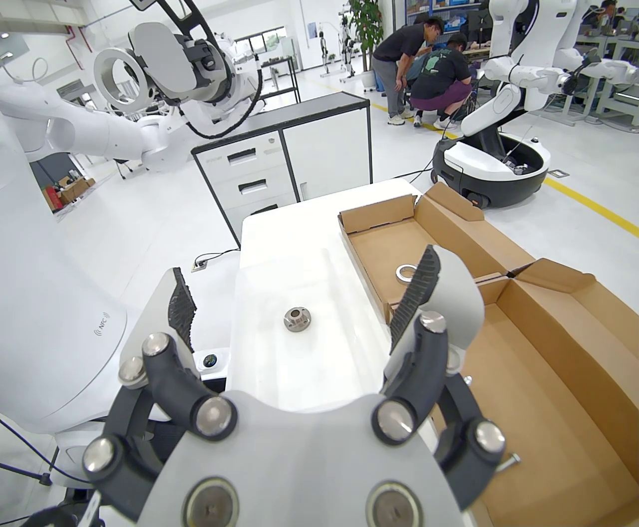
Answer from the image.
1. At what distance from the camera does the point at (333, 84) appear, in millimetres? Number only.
4934
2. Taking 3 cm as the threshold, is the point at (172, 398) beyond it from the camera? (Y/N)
Y
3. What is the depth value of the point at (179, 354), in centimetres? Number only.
7.8
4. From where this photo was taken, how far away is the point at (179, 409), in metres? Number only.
0.061
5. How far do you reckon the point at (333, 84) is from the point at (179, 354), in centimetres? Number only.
605.7
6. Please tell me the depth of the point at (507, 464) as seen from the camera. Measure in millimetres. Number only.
260
